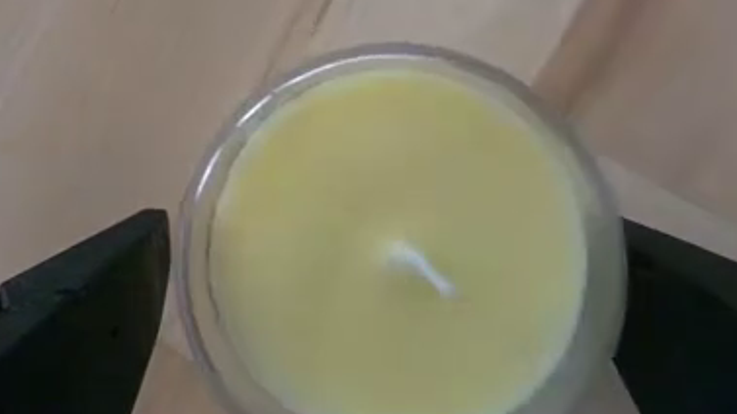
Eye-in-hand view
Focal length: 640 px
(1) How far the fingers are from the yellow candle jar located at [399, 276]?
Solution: I estimate 3.0 centimeters.
